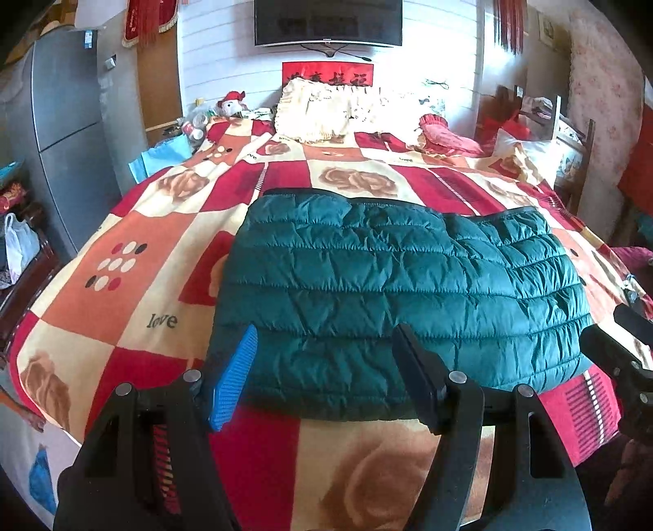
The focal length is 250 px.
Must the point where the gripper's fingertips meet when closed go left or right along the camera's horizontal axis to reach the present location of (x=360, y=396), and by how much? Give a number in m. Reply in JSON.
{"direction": "right", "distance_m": 0.028}

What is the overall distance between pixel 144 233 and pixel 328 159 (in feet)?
1.94

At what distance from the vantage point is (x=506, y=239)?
0.911 feet

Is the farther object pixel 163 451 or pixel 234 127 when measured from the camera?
pixel 234 127

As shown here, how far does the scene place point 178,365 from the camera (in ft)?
0.76

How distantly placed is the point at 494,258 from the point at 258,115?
1196mm

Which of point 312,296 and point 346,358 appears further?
point 312,296

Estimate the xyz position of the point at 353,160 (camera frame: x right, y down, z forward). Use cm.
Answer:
(9.8, -34.0, 75.0)

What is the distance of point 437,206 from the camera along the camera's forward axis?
0.53m

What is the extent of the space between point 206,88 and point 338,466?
1.68m

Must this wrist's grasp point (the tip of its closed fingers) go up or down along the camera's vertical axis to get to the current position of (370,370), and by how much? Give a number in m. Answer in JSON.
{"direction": "down", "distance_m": 0.041}

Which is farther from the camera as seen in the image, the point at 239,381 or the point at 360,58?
the point at 360,58

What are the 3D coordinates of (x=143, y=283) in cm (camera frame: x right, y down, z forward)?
(-29.1, 2.6, 33.2)

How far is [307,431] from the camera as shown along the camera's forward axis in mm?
192

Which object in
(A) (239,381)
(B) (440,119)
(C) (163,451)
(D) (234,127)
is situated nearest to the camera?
(A) (239,381)

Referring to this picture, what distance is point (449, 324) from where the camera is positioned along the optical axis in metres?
0.18

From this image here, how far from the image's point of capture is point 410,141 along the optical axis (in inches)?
42.30

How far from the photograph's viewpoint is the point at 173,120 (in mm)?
1190

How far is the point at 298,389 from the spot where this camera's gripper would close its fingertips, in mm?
69

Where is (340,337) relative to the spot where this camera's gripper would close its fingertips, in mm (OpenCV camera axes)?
(14, 19, 56)

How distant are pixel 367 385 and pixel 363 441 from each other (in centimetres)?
7.3

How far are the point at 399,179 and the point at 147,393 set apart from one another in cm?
68.6

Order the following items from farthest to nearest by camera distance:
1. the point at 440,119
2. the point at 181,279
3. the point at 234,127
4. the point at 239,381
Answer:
the point at 440,119 > the point at 234,127 > the point at 181,279 > the point at 239,381

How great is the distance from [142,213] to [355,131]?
0.97m

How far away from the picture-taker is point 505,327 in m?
0.18

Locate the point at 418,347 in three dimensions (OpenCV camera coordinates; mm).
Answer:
(38, 32, 90)

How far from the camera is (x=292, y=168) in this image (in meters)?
0.68
